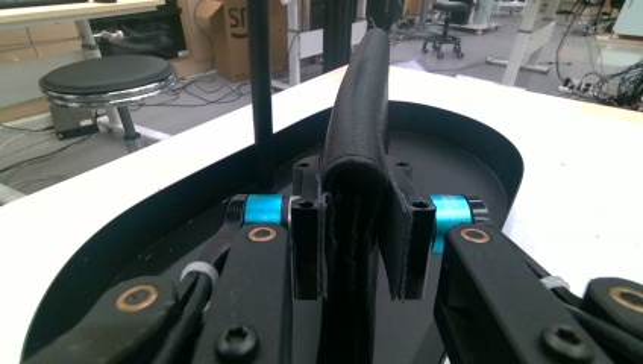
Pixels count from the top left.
Given the post at (260, 91) and the surface at (41, 117), return the one farther from the camera.
Answer: the surface at (41, 117)
How far away does the surface at (575, 257) sit from the point where this was shot?
Answer: ~7.3 inches
Does the surface at (431, 15) appear closer to the camera than the surface at (484, 132) in this picture? Answer yes or no.
Answer: no
Between the surface at (399, 337) and the surface at (413, 140), which is further from where the shot was taken?
Answer: the surface at (413, 140)
